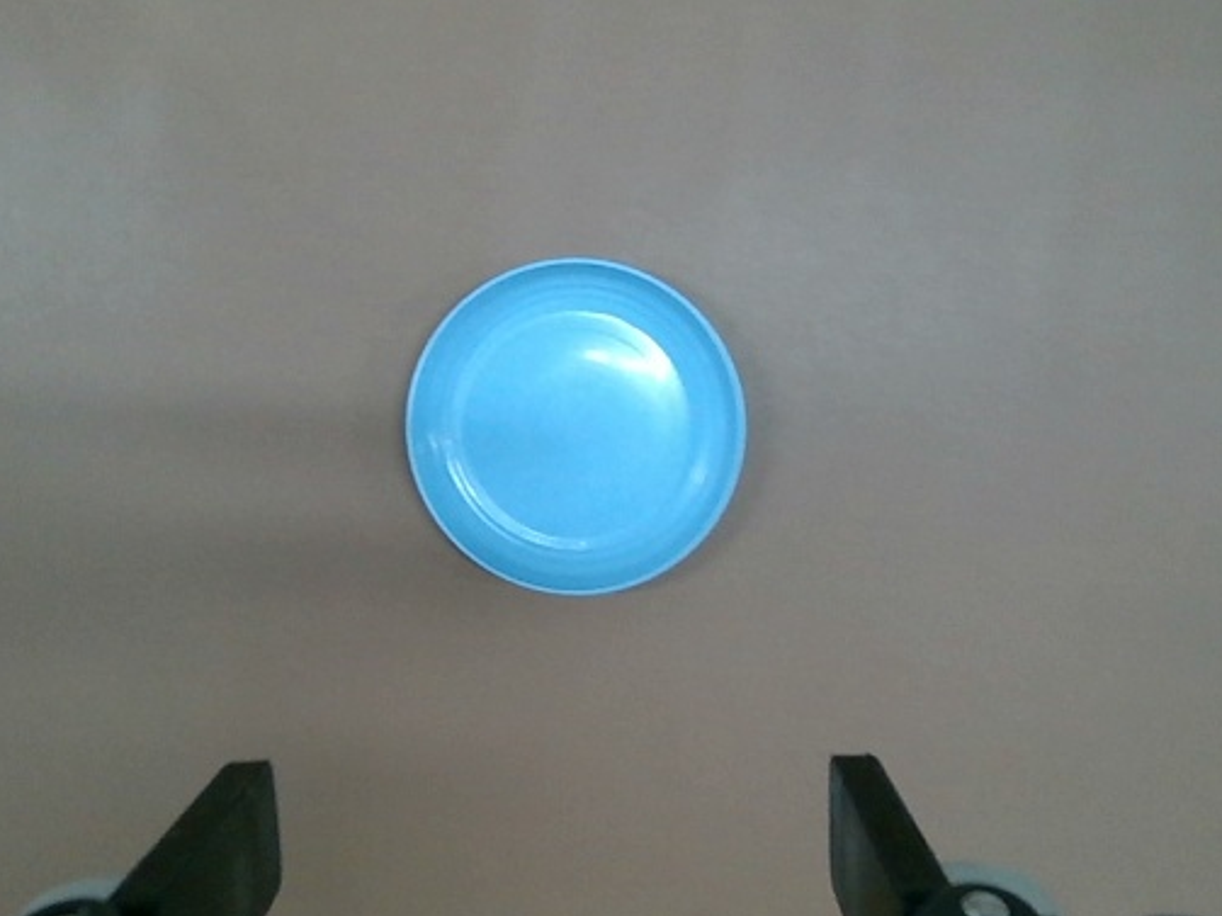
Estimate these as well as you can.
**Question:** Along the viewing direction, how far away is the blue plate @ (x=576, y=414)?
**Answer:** around 0.567 meters

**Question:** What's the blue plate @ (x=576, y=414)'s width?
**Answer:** around 0.197 meters

